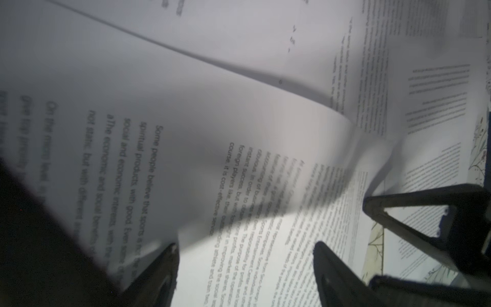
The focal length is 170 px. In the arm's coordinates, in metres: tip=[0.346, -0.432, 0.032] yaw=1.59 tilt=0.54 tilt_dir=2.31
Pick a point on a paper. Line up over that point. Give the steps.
Paper: at (159, 148)
Spot straight below the gripper: (232, 235)
Gap right in the picture ~ -0.039 m
Gap up in the picture ~ 0.054 m
Picture right, in the arm's axes = (cos(yaw), sin(yaw)) = (cos(1.59), sin(1.59)) = (-0.019, 1.000)
Picture up, in the arm's axes = (-sin(yaw), cos(yaw)) = (-1.000, -0.019)
Move = gap right * picture right + gap up * picture up = -0.039 * (-0.019, 1.000) + 0.054 * (-1.000, -0.019) = (-0.053, -0.040) m
Goal = tip + move = (0.346, -0.432) + (-0.053, -0.040) = (0.293, -0.472) m
Length of the move = sqrt((-0.053)**2 + (-0.040)**2) = 0.066 m
Lined up before the move (within 0.02 m)? 0.066 >= 0.02, so no
